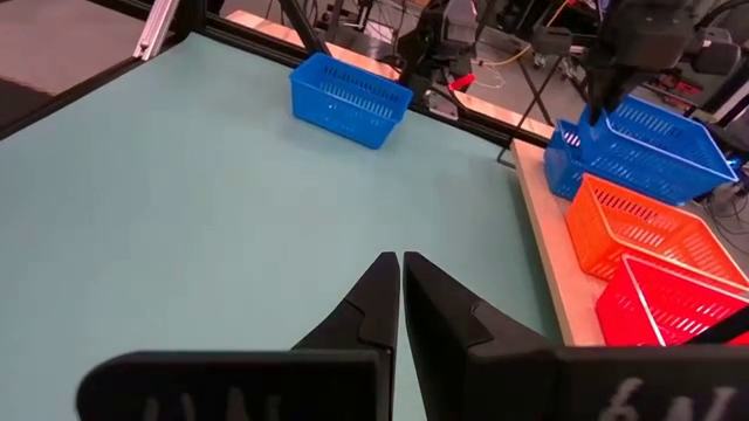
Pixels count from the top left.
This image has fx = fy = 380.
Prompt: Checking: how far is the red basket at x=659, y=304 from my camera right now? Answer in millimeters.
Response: 340

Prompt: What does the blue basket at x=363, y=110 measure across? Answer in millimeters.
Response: 145

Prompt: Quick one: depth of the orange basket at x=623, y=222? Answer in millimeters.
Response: 440

